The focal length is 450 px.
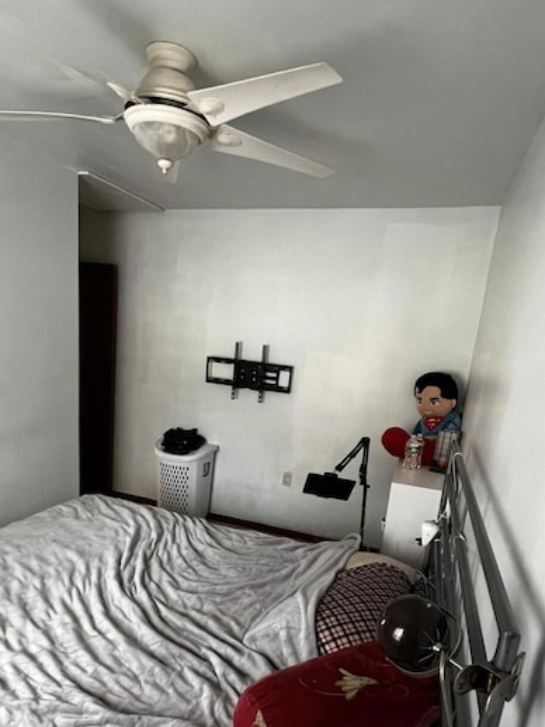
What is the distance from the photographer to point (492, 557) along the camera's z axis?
0.87 meters

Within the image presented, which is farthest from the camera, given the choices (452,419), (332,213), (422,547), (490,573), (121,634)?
(332,213)

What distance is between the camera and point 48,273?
2.92 meters

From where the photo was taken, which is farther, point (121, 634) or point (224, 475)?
point (224, 475)

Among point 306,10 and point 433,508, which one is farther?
point 433,508

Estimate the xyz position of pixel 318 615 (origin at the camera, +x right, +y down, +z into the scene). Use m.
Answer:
(0.16, 0.91, 1.47)

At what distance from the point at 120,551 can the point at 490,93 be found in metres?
2.28

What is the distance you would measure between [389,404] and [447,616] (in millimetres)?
2549

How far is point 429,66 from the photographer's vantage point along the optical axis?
1705mm

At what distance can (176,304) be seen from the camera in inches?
151

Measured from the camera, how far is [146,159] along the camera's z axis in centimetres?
269

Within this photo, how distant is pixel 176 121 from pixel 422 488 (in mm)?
1942

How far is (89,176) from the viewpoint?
3.15 m

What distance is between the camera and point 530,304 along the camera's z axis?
1411 millimetres

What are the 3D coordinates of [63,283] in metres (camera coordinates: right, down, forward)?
(-1.37, -0.47, 3.04)

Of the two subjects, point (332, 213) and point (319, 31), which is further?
point (332, 213)

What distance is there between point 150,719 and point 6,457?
206cm

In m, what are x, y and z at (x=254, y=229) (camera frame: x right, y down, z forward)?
(-0.15, -0.91, 3.63)

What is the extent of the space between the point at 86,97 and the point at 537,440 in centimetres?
204

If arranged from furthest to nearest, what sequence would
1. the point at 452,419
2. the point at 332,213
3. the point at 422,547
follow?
the point at 332,213, the point at 452,419, the point at 422,547

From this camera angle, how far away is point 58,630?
1405 mm

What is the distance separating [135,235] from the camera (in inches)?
156

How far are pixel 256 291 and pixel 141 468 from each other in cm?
187
